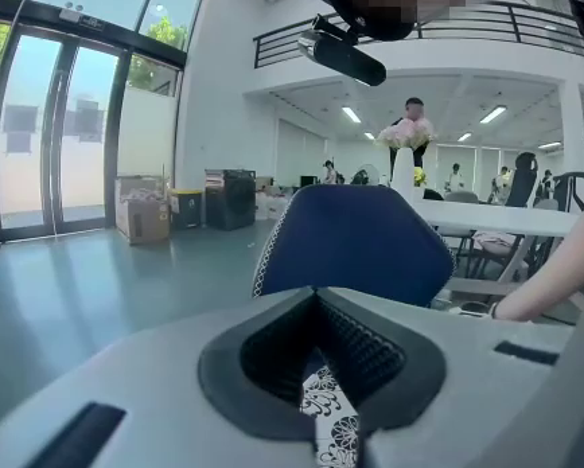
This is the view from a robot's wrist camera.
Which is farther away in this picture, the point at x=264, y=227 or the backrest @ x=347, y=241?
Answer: point at x=264, y=227
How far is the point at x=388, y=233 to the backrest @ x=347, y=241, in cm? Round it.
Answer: 10
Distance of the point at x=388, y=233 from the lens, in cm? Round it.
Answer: 40
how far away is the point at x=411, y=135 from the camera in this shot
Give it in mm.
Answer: 534
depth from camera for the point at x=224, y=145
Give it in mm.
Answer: 3200
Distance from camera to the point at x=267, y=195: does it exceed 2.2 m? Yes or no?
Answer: yes
